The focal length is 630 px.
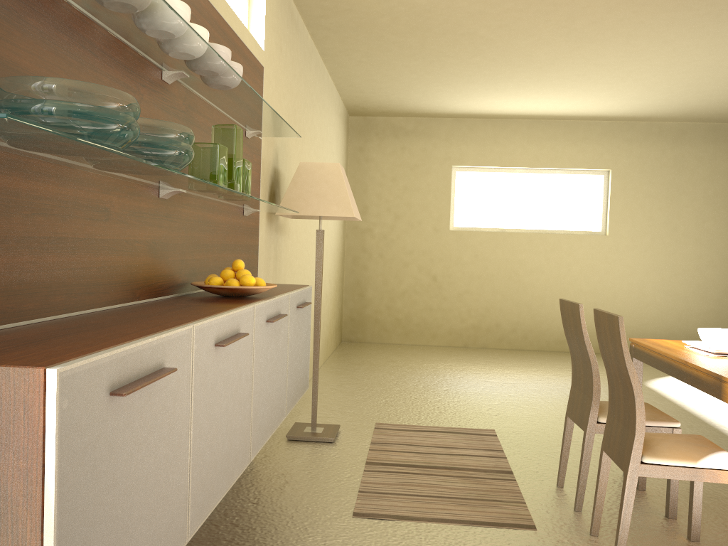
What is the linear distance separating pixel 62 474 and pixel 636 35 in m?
5.20

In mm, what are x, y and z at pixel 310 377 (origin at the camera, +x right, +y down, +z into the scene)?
(-503, 976, 5907)

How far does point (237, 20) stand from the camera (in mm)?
3184

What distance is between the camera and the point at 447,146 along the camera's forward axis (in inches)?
324

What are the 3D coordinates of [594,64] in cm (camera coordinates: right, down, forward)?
(209, -189, 572)

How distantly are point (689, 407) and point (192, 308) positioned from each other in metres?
4.84

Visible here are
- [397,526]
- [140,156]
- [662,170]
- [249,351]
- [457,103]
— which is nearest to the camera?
[140,156]

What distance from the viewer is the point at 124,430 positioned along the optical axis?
4.07 ft

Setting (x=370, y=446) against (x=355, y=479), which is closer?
(x=355, y=479)

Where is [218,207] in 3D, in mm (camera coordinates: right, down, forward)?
(-660, -299, 2863)

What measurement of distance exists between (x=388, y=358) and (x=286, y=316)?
4718 mm

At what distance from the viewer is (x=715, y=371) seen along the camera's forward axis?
2.60m

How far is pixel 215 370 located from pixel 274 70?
2.72m

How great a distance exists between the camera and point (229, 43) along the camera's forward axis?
2.93m

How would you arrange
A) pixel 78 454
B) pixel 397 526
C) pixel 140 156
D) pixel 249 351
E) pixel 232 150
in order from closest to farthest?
pixel 78 454
pixel 140 156
pixel 249 351
pixel 232 150
pixel 397 526

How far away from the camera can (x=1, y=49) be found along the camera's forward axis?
1.35 m

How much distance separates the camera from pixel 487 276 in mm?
8249

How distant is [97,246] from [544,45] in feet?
14.9

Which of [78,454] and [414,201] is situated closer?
[78,454]

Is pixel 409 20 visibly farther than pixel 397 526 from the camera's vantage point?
Yes

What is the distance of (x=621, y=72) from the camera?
5931 millimetres

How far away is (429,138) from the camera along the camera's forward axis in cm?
825

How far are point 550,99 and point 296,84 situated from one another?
353cm
